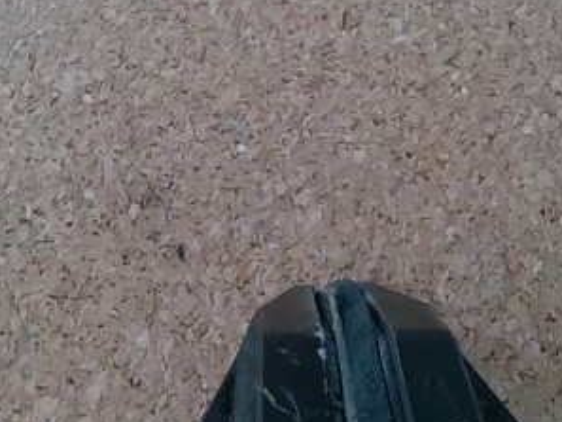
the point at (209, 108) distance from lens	128 millimeters
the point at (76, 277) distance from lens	115 millimeters
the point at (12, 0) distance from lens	145 millimeters
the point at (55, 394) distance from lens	107 millimeters
